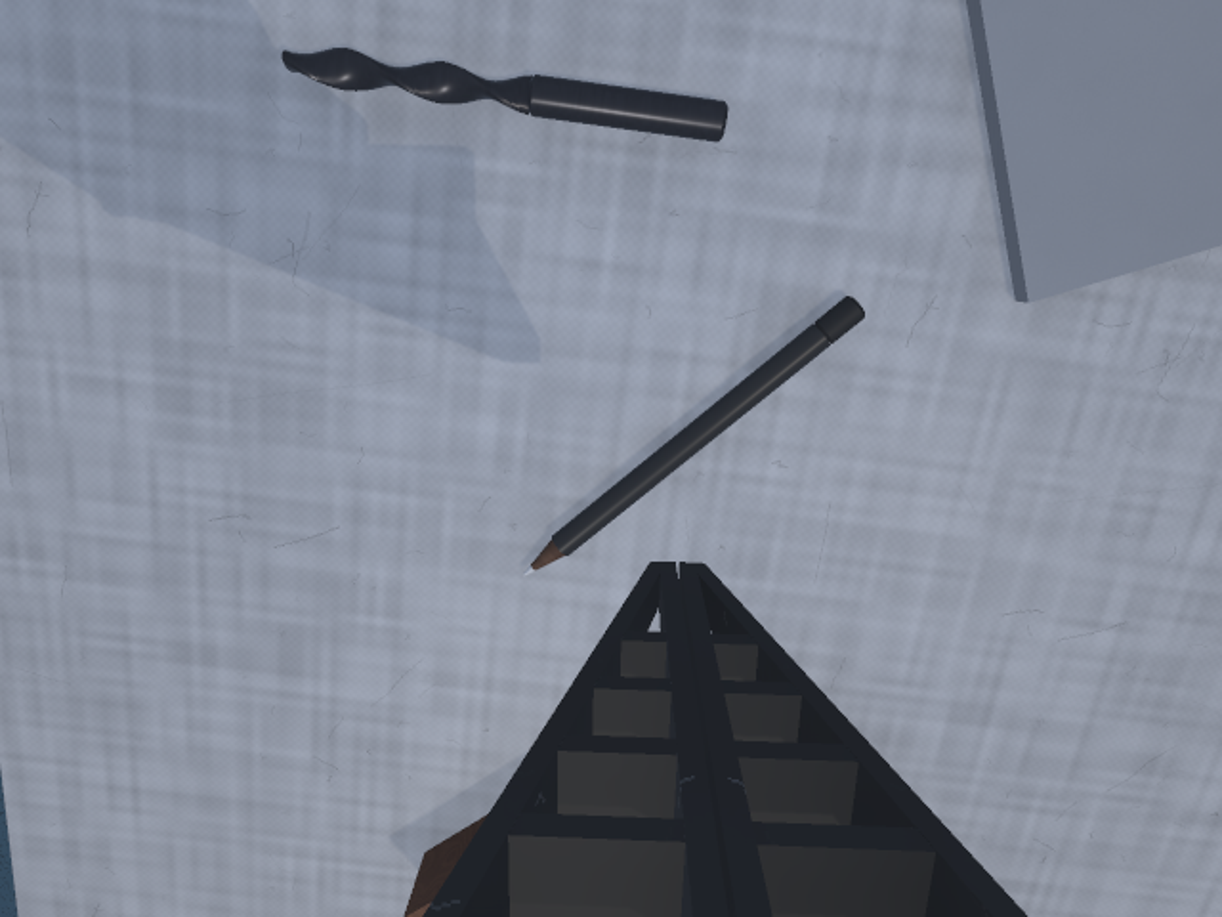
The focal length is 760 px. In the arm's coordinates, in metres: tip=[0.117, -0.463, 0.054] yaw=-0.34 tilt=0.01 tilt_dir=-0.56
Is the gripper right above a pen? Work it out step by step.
Pen: pixel (703, 430)
Where the gripper would land: (657, 453)
Gap right in the picture ~ 0.013 m
Gap up in the picture ~ 0.008 m
Picture right, in the arm's axes = (cos(yaw), sin(yaw)) = (cos(-0.34), sin(-0.34)) = (0.943, -0.333)
Picture up, in the arm's axes = (-sin(yaw), cos(yaw)) = (0.333, 0.943)
Move = gap right * picture right + gap up * picture up = 0.013 * (0.943, -0.333) + 0.008 * (0.333, 0.943) = (0.015, 0.003) m
New position = tip + move = (0.117, -0.463) + (0.015, 0.003) = (0.132, -0.460) m
Distance to move = sqrt(0.015**2 + 0.003**2) = 0.015 m
Lined up (within 0.02 m)? 0.015 < 0.02, so yes
